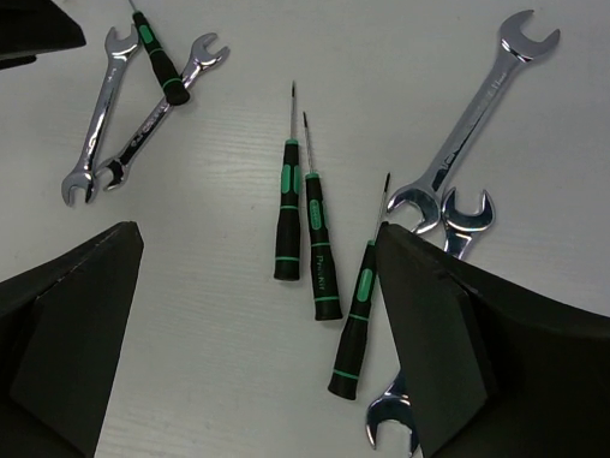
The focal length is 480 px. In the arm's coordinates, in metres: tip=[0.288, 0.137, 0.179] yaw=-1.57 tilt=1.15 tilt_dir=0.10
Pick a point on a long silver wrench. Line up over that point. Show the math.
Long silver wrench: at (473, 109)
Spot straight below the gripper: (311, 270)
Offset right in the image ≈ 0.113 m
Offset up in the image ≈ 0.106 m
Image right, in the arm's axes = (cos(yaw), sin(yaw)) = (cos(-1.57), sin(-1.57)) = (0.001, -1.000)
Image up, in the arm's axes = (-sin(yaw), cos(yaw)) = (1.000, 0.001)
Move = offset right × image right + offset up × image up = 0.113 × (0.001, -1.000) + 0.106 × (1.000, 0.001) = (0.106, -0.113) m
Goal = tip + move = (0.288, 0.137) + (0.106, -0.113) = (0.394, 0.024) m
Length of the move = √(0.106² + (-0.113)²) = 0.155 m
Lined up already (within 0.02 m)? 0.155 ≥ 0.02, so no
